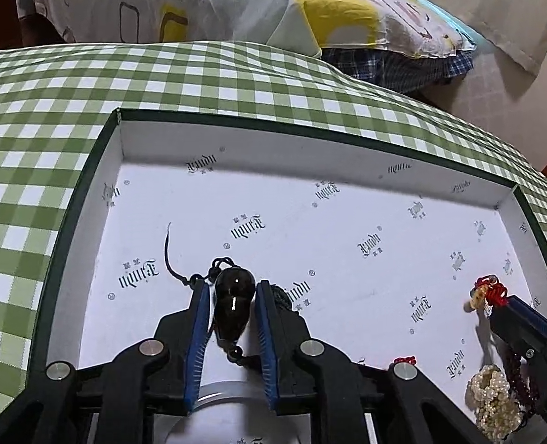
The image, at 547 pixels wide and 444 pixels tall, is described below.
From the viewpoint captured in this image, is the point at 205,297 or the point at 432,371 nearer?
the point at 205,297

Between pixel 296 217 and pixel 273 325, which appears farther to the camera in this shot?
pixel 296 217

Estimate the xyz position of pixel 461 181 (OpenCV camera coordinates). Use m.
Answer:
(0.150, -0.030, 0.207)

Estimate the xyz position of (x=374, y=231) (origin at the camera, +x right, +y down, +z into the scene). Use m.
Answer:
(0.061, 0.006, 0.176)

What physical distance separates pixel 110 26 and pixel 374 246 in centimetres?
75.8

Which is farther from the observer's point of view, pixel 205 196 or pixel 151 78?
pixel 151 78

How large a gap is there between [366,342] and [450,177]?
0.472 feet

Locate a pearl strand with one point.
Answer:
(492, 400)

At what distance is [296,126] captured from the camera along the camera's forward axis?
162 mm

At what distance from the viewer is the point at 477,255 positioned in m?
0.194

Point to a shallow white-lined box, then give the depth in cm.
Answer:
[312, 132], 16.5 cm

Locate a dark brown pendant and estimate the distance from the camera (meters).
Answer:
(231, 304), 0.114 meters

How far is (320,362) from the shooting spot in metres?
0.070

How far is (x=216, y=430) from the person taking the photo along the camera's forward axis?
0.314ft

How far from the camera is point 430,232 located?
0.191 m

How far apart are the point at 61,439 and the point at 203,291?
0.235 ft

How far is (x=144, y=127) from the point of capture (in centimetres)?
14.4

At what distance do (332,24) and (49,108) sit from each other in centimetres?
36.5

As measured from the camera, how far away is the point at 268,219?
0.160 metres

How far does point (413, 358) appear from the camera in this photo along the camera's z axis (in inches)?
5.31
